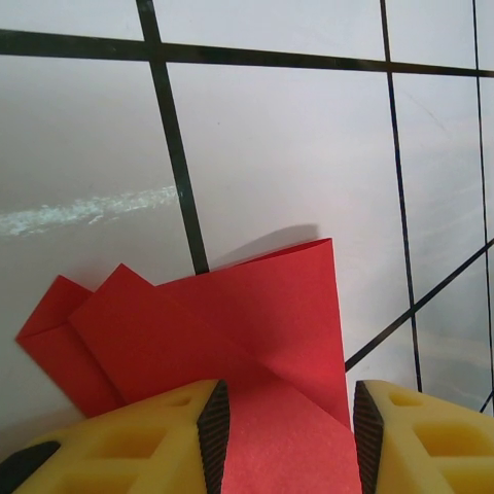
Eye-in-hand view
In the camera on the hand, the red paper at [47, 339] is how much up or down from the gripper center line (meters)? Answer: 0.026 metres up.
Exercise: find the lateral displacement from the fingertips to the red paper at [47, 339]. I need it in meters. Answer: 0.044 metres left.
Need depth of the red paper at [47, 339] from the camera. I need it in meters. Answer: 0.072 metres.
